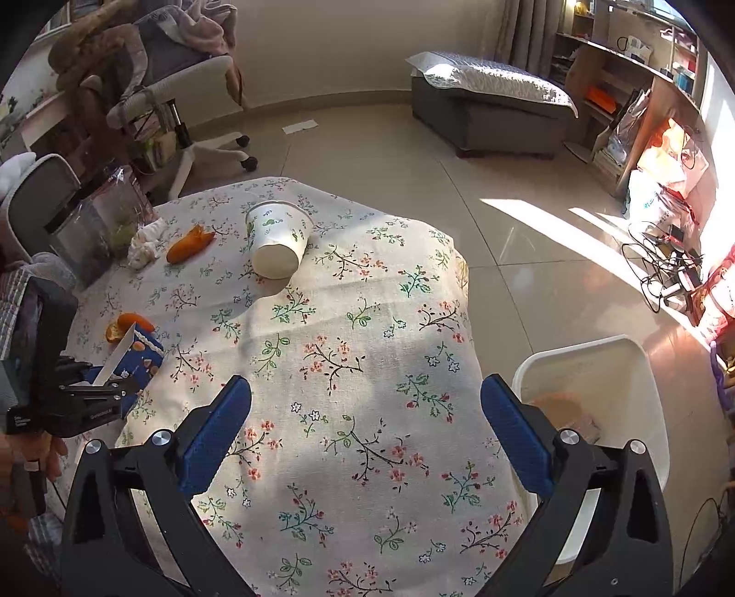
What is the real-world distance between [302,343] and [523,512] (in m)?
0.251

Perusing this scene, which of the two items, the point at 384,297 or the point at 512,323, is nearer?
the point at 384,297

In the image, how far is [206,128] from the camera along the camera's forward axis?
132.4 cm

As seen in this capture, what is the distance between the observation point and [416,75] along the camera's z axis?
100.6 cm

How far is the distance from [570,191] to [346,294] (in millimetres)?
1112

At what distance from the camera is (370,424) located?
8.24 inches

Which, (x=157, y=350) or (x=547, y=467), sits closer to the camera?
(x=547, y=467)

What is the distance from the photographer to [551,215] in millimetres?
767

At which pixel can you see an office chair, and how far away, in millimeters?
[183, 92], 1091 millimeters

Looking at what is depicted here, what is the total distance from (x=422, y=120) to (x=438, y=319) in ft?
4.386

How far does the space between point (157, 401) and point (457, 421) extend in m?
0.293

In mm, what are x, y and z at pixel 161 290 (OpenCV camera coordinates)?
(-278, -13, 308)

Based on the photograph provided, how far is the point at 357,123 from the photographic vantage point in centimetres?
119.1

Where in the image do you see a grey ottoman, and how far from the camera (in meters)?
[495, 110], 0.787 meters

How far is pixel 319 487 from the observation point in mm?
180

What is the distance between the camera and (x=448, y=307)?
0.262 meters

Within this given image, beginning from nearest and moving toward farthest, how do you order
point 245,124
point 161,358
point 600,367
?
point 161,358 < point 600,367 < point 245,124

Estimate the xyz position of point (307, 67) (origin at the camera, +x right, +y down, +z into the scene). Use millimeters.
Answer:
(-340, -1310, 1168)

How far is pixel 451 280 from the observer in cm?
30.2
